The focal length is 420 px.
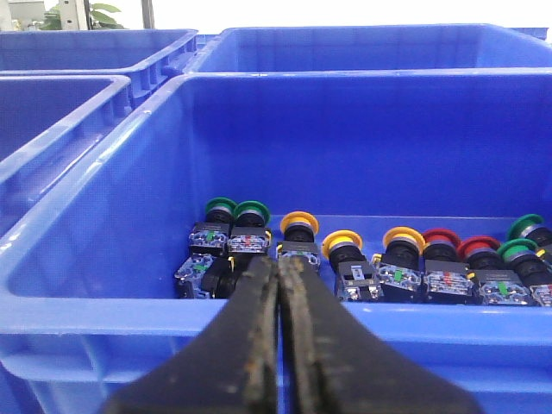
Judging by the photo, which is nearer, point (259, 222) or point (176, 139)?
point (176, 139)

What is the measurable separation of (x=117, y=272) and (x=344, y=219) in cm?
27.7

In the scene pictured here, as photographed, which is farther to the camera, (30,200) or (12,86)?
(12,86)

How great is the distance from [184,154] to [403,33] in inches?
18.43

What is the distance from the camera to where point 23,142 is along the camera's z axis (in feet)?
1.439

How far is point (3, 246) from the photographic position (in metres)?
0.170

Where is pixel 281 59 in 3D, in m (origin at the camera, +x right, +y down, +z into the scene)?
(0.008, -0.216, 0.714)

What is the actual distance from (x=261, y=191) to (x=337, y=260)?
0.130 m

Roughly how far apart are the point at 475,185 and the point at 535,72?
12.2 cm

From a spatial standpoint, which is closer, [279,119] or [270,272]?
[270,272]

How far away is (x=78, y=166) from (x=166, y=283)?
13.8 cm

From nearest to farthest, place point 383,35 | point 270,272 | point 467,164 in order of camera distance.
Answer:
point 270,272 < point 467,164 < point 383,35

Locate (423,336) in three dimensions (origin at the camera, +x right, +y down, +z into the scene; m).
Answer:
(0.047, 0.047, 0.135)

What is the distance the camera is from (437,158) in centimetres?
44.0

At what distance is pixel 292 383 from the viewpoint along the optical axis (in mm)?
82

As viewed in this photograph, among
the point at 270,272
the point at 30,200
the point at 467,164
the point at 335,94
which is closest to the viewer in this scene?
the point at 270,272

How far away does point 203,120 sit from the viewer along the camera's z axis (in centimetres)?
42.1

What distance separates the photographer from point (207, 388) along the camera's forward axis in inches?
2.38

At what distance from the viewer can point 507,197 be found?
17.87 inches

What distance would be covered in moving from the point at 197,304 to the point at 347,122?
31.3cm

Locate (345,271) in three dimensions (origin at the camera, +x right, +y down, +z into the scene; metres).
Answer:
(0.057, 0.069, 0.352)

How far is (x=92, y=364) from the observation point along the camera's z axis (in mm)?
147

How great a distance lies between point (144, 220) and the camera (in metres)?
0.297
